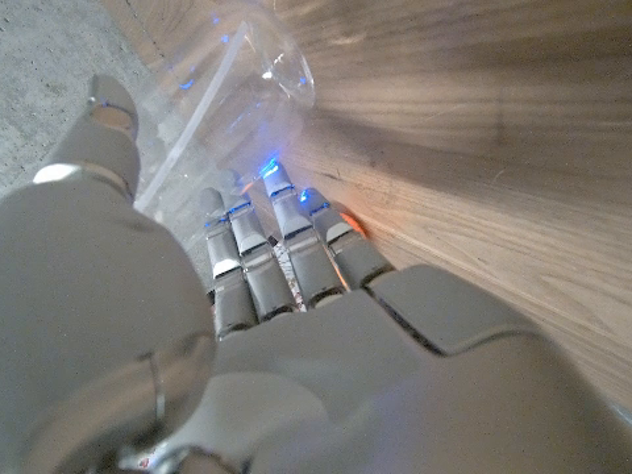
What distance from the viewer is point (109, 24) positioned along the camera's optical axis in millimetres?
592

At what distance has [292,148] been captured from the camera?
32.1 centimetres

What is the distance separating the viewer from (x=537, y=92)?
0.121 m

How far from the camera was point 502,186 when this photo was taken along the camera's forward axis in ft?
0.525

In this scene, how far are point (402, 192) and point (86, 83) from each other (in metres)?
0.742

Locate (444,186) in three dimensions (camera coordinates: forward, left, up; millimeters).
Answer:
(189, -74, 27)

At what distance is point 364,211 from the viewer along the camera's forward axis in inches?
11.61

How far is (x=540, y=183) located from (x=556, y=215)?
0.056 ft

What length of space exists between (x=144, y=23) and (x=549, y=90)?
1.762 ft

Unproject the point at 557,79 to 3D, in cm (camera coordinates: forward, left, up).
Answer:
(11.4, -8.0, 4.9)

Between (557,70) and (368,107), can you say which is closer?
(557,70)

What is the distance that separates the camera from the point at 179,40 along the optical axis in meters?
0.364

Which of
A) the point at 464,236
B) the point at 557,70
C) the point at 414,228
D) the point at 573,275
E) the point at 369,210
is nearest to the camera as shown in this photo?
the point at 557,70

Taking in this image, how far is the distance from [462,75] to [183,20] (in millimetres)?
315

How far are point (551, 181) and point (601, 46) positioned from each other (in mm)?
51

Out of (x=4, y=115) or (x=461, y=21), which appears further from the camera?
(x=4, y=115)

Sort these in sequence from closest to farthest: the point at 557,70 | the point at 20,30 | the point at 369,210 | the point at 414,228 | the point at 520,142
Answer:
1. the point at 557,70
2. the point at 520,142
3. the point at 414,228
4. the point at 369,210
5. the point at 20,30

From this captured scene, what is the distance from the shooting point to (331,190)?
32.0cm

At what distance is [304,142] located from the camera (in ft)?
0.961

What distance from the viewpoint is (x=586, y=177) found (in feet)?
0.426

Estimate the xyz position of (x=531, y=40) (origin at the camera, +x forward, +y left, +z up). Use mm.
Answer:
(112, -70, 60)
